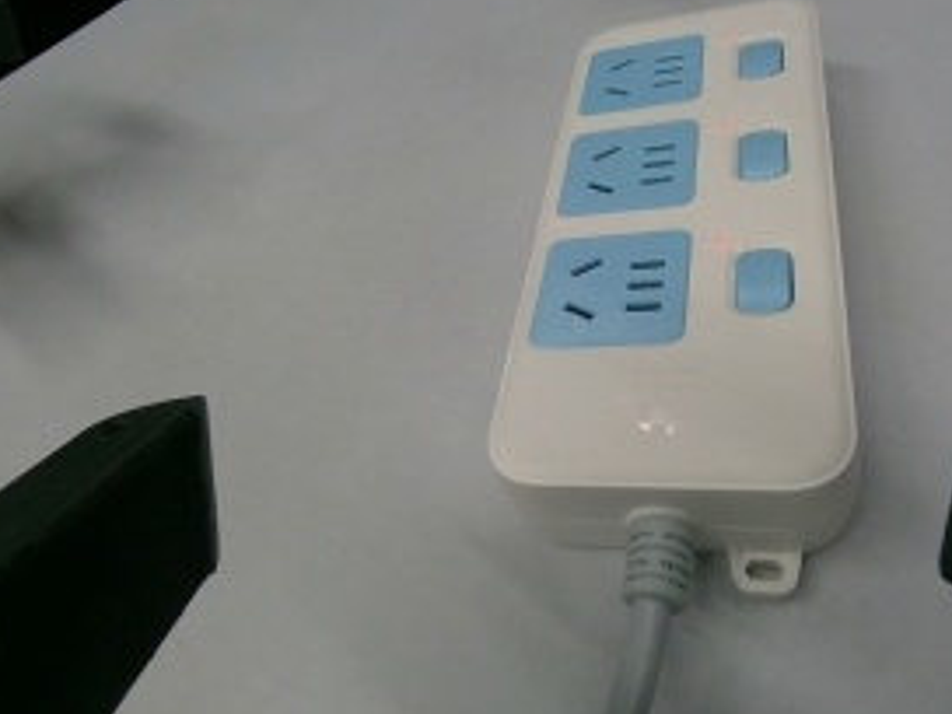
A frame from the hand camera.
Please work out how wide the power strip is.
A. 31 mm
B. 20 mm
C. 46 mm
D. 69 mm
D. 69 mm

